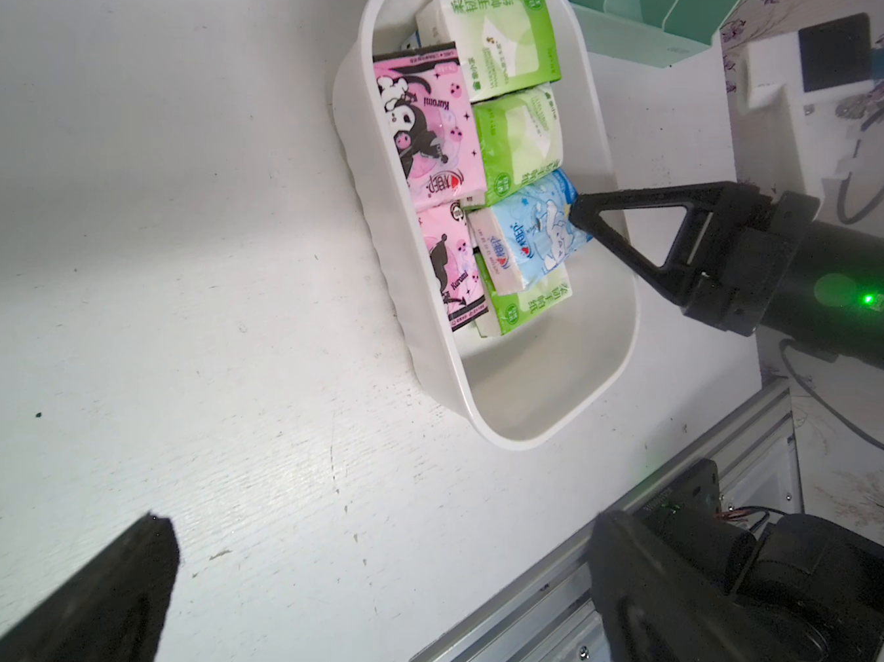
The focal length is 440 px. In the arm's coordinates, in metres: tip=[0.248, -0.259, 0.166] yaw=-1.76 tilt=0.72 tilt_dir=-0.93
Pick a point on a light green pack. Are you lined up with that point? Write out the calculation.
Light green pack: pixel (496, 25)
Spot straight below the gripper: (231, 399)
Error right in the picture: about 0.126 m
Error up in the picture: about 0.190 m
Picture right, in the arm's axes = (cos(yaw), sin(yaw)) = (cos(-1.76), sin(-1.76)) = (-0.188, -0.982)
Picture up, in the arm's axes = (-sin(yaw), cos(yaw)) = (0.982, -0.188)
Move = error right * picture right + error up * picture up = 0.126 * (-0.188, -0.982) + 0.190 * (0.982, -0.188) = (0.163, -0.159) m
New position = tip + move = (0.248, -0.259) + (0.163, -0.159) = (0.411, -0.418) m
Length of the move = sqrt(0.163^2 + (-0.159)^2) = 0.228 m
Lined up (within 0.02 m)? 0.228 >= 0.02, so no
